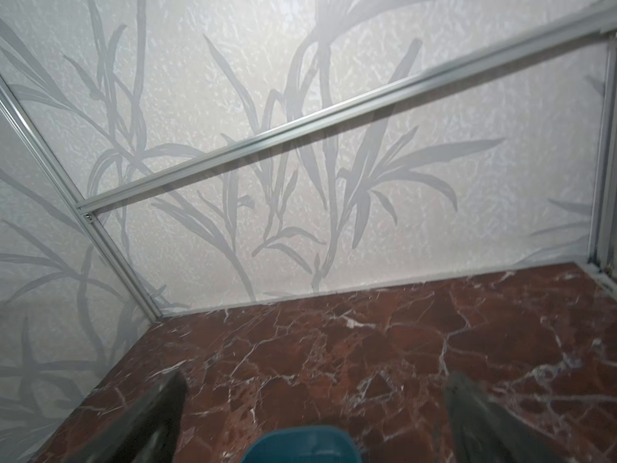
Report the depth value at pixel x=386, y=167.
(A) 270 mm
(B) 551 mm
(B) 551 mm
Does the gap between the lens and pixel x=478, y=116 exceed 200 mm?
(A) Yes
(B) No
(A) Yes
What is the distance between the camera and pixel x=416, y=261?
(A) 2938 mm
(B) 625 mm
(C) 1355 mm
(B) 625 mm
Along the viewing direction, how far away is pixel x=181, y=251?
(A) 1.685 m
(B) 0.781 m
(B) 0.781 m
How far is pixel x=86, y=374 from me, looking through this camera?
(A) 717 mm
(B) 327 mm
(A) 717 mm
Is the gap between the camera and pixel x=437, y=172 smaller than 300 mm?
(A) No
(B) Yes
(A) No
